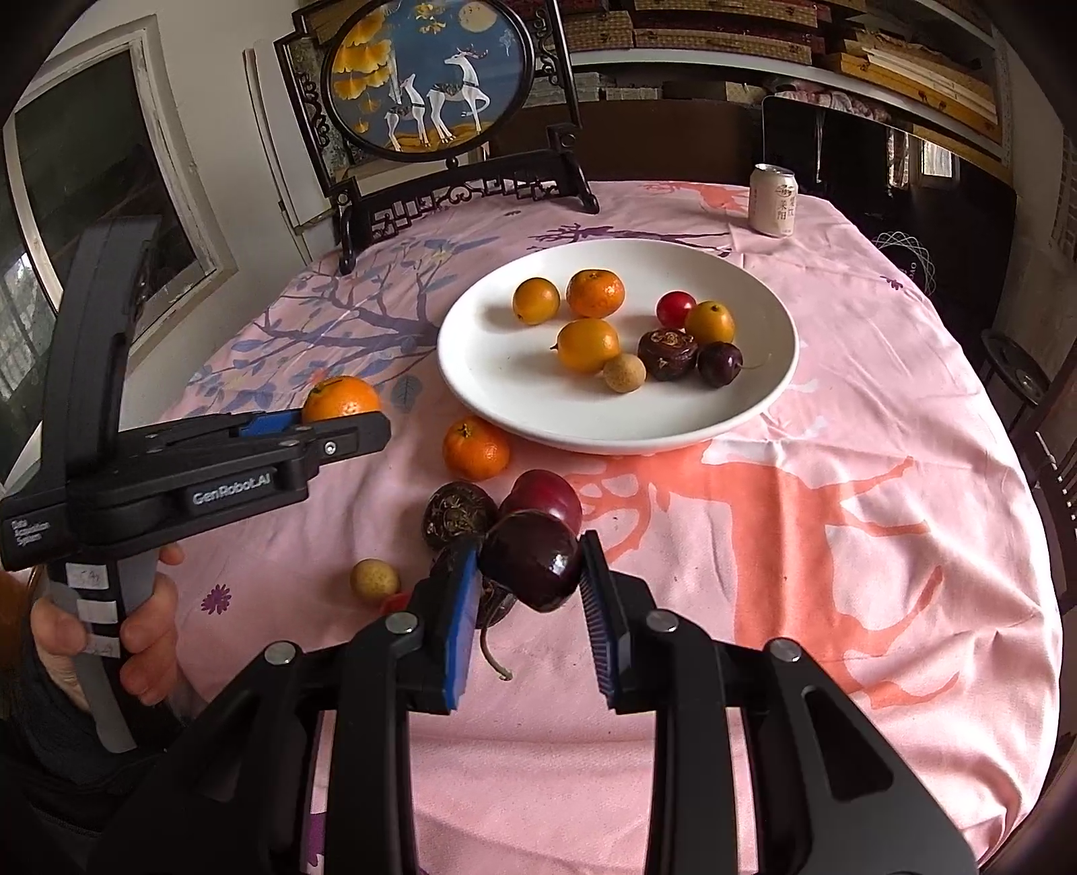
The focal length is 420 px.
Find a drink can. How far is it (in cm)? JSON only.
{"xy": [775, 200], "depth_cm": 38.1}
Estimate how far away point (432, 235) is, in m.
0.550
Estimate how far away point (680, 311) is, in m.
0.278
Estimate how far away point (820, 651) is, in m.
0.136
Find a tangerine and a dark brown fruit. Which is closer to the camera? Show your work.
Tangerine: pixel (476, 449), depth ~ 22.3 cm
Dark brown fruit: pixel (459, 516), depth ~ 19.8 cm
Comparison: 19.8 < 22.3
Closer: dark brown fruit
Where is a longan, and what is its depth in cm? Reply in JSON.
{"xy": [375, 580], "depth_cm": 18.2}
